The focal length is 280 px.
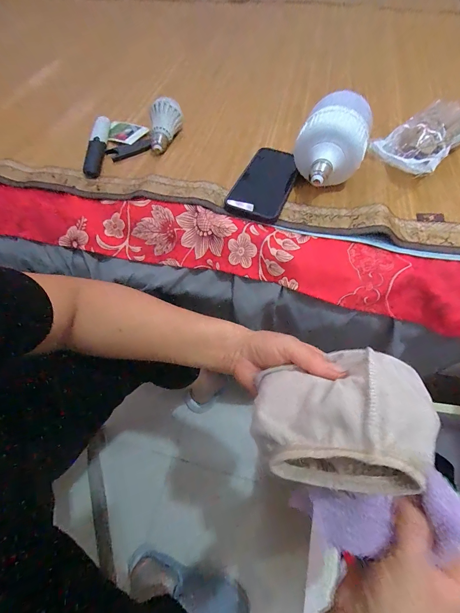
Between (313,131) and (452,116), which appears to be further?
(452,116)

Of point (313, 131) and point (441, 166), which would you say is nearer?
point (313, 131)

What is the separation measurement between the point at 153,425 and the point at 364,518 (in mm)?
588

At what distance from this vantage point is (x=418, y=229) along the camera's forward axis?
379 millimetres

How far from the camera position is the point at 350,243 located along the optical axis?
369mm

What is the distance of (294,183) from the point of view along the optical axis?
1.384 ft

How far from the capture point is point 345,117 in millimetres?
360

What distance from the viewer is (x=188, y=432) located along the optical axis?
0.719m

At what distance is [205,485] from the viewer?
0.665 m

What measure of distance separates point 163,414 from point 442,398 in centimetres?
58.9

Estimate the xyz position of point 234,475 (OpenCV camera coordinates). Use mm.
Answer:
(11, 403, 676)

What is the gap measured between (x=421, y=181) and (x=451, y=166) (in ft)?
0.200

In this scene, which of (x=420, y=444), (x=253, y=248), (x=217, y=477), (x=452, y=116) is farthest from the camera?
(x=217, y=477)

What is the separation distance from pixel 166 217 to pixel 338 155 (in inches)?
9.78

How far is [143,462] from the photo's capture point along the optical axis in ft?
2.203

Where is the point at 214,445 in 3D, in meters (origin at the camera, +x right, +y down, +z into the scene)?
(-0.040, 0.349, 0.710)

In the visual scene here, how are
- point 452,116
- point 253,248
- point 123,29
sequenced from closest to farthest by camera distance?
point 253,248 → point 452,116 → point 123,29

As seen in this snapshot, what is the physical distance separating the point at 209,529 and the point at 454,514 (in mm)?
583

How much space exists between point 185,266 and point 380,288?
0.823 feet

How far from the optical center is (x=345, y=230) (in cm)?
37.7

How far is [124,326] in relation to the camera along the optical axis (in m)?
0.307

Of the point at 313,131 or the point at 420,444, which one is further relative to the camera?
the point at 313,131

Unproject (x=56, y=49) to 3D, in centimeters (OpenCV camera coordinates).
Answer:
(-33.7, -49.7, 55.0)
